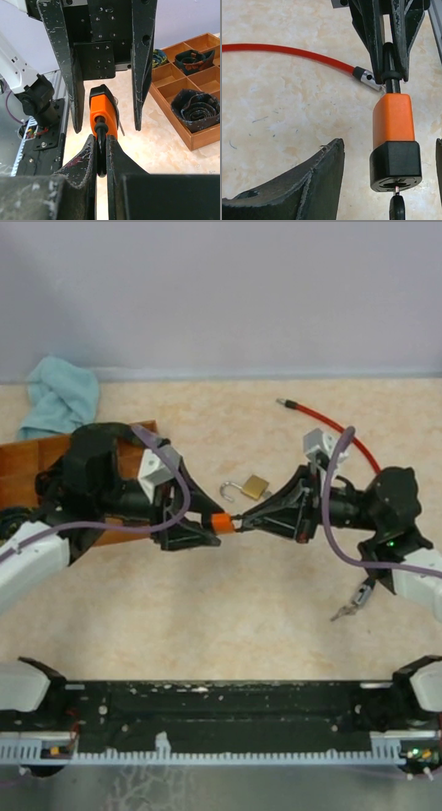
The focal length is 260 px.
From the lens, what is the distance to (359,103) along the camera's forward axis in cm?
46.2

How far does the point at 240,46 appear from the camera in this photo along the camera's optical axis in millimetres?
537

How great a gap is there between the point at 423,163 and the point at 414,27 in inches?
10.77

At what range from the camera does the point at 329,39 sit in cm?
55.7

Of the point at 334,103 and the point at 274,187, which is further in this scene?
the point at 334,103

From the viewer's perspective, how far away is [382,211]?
0.355 m

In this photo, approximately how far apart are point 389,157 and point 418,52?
47.8cm

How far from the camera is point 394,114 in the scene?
0.382ft

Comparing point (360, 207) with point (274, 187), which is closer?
point (274, 187)

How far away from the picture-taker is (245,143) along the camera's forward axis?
1.397 ft

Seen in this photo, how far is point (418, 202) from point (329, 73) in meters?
0.280

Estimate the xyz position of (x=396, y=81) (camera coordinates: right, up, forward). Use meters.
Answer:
(0.035, 0.016, 0.136)

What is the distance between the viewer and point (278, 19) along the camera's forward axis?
1.955ft

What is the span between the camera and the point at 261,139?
428 mm

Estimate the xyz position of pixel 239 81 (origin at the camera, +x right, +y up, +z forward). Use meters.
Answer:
(-0.156, 0.049, 0.496)

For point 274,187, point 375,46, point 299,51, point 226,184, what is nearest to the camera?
point 274,187

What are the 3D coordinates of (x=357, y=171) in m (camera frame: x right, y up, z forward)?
(0.038, -0.092, 0.390)

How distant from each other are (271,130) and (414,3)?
316 millimetres

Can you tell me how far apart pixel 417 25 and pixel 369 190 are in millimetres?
264

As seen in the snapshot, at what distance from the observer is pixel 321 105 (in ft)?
1.512

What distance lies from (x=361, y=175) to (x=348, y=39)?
298mm

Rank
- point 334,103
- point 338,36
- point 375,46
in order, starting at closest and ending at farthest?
point 375,46 → point 334,103 → point 338,36

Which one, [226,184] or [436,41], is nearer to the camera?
[226,184]
